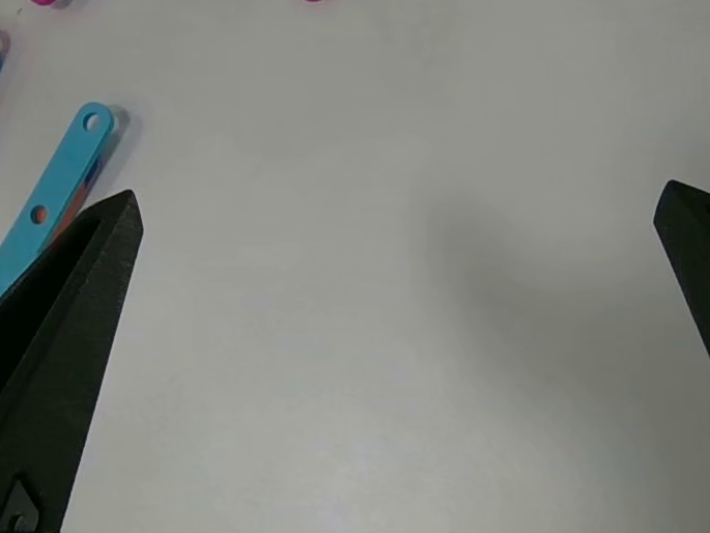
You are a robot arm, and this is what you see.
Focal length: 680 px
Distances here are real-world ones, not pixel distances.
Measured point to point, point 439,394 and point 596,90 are 5.4 in apart.
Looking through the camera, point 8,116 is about 13.4 in away.
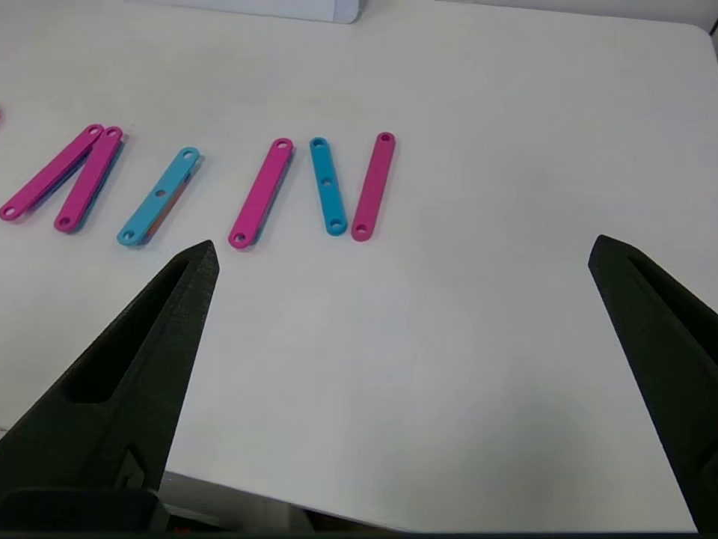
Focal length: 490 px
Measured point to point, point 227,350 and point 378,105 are 11.6 in apart.
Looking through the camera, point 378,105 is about 19.8 in away.
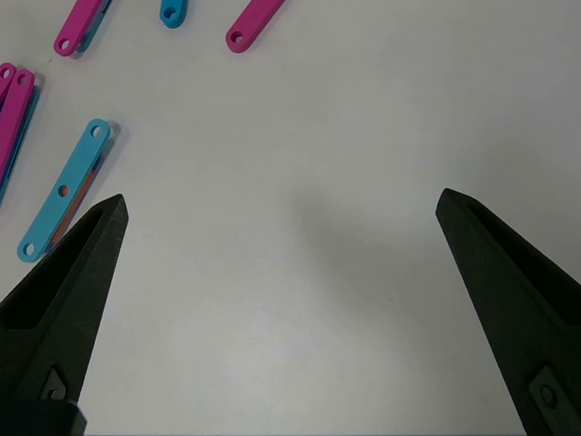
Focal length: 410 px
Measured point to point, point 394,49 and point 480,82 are 2.2 in apart.
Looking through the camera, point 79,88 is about 12.2 in away.
